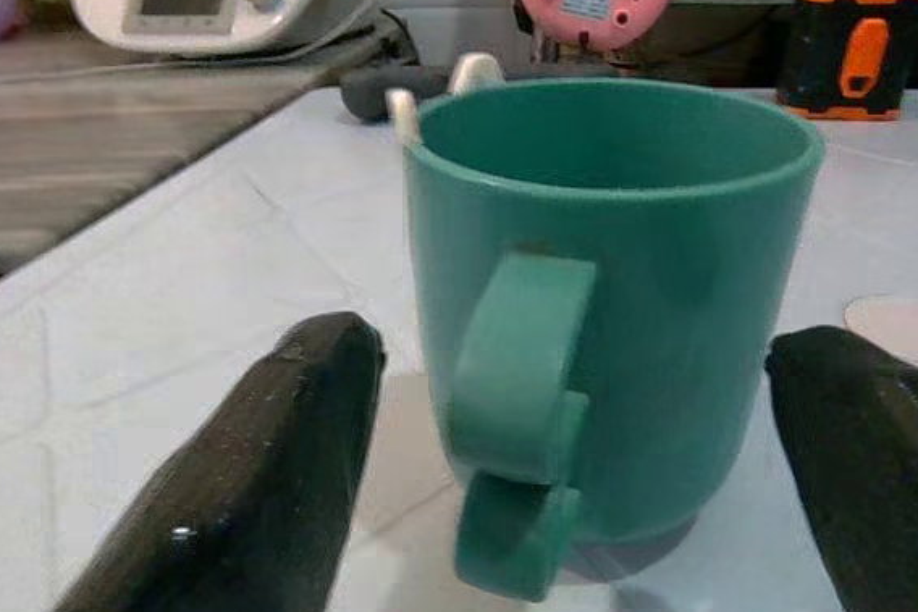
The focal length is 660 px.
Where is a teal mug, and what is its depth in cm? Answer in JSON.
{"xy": [605, 226], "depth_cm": 9.7}
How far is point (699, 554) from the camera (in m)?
0.159
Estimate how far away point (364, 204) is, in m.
0.361
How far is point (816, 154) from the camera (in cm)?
11.5
